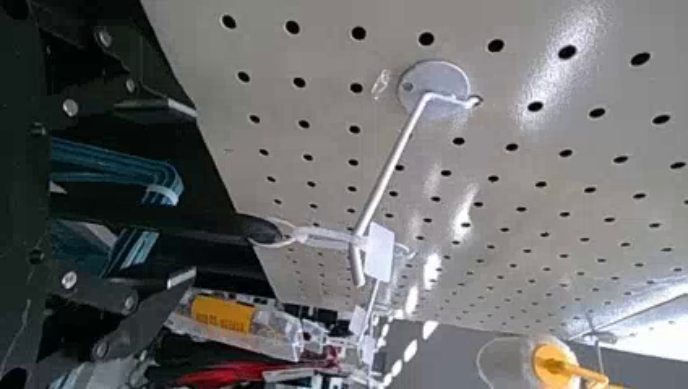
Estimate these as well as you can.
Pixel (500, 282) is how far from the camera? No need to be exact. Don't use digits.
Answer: Thirty-four centimetres.
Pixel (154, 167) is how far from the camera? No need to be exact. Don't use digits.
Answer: Twenty-one centimetres.
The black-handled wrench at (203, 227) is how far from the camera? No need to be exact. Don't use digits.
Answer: Eleven centimetres.
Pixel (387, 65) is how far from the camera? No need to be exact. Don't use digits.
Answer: Sixteen centimetres.
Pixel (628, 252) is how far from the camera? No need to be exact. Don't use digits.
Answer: Twenty-seven centimetres.
